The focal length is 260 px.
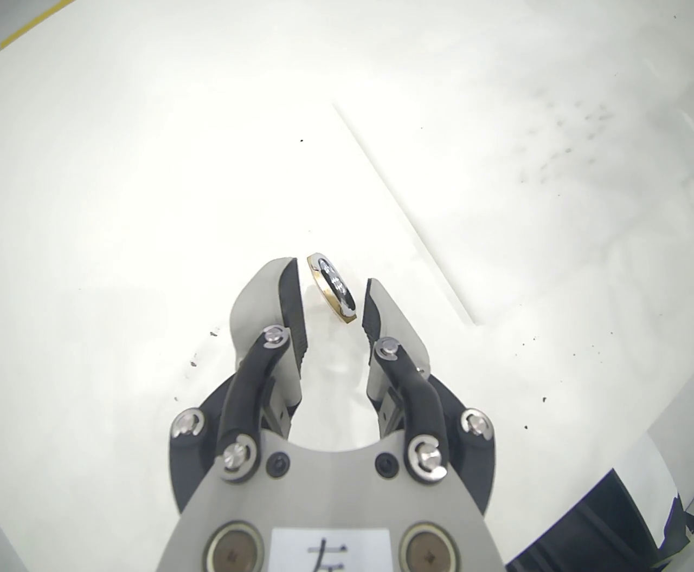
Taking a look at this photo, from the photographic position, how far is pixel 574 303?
18.5cm

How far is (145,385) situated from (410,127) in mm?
263

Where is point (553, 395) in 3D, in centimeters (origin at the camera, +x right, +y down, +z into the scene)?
(15.9, 8.0, 18.0)

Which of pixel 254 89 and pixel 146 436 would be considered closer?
pixel 146 436

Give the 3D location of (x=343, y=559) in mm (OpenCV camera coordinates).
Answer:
(1, 52, 46)

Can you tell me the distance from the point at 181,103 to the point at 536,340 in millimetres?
317

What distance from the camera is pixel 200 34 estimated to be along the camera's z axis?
7.58 inches

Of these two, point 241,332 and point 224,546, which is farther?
point 241,332

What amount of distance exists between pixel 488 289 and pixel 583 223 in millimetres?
97

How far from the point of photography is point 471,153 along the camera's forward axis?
19.0cm

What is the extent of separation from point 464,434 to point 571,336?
179 mm

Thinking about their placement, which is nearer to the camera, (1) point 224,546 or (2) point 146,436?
(1) point 224,546

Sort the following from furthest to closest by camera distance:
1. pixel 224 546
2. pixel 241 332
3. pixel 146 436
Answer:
pixel 146 436 > pixel 241 332 > pixel 224 546

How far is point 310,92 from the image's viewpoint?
0.190m

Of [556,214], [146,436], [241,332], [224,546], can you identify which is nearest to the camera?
[224,546]

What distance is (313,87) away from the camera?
19.1 centimetres

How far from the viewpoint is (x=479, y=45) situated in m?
0.199

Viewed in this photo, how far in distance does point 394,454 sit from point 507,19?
341 millimetres

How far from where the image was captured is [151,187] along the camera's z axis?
7.08 inches

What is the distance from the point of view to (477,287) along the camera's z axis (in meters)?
0.182

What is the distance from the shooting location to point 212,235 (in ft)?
0.585

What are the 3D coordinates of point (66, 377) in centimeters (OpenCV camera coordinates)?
(-18.8, 6.4, 16.7)

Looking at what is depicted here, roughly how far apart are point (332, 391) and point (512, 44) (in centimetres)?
31.8
